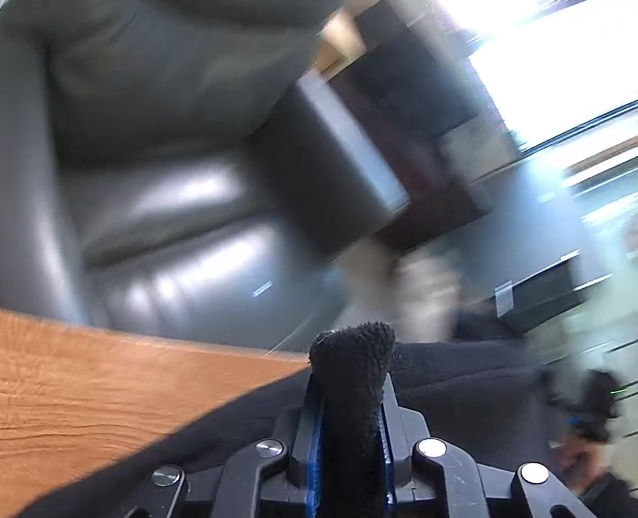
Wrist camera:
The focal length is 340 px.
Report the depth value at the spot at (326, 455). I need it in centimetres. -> around 8 cm
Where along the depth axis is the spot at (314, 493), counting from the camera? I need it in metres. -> around 0.06 m
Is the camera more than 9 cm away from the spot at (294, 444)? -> no
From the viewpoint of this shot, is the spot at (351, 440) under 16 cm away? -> yes
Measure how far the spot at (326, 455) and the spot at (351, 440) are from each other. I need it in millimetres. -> around 9 mm
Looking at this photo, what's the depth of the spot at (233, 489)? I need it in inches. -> around 2 in
